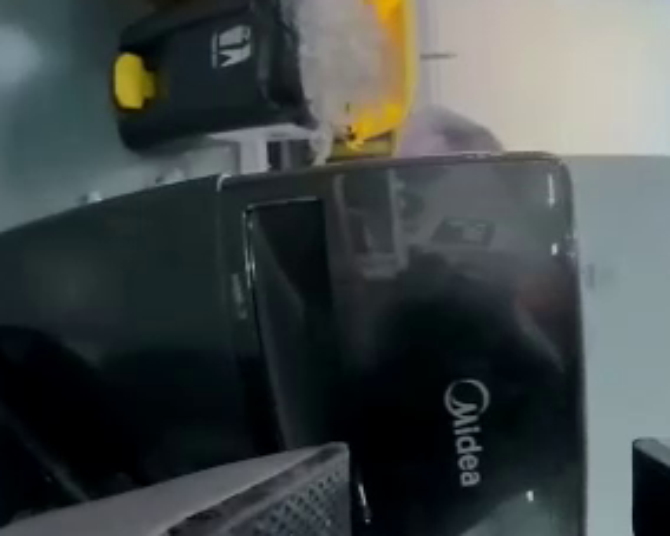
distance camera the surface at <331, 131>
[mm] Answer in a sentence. The camera sees the surface at <331, 131> at a depth of 748mm.
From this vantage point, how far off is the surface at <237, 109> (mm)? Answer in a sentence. The estimated depth of the surface at <237, 109> from the camera is 726mm.
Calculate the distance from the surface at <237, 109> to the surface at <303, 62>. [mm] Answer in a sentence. Between the surface at <237, 109> and the surface at <303, 62>, the distance is 168mm.
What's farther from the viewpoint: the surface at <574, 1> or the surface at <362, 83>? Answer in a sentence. When the surface at <574, 1> and the surface at <362, 83> are compared by camera distance, the farther is the surface at <574, 1>.
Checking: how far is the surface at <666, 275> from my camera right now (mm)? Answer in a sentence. From where the picture was taken, the surface at <666, 275> is about 758mm away.
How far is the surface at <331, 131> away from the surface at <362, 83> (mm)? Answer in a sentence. A string stretched from the surface at <331, 131> to the surface at <362, 83> would measure 118mm.
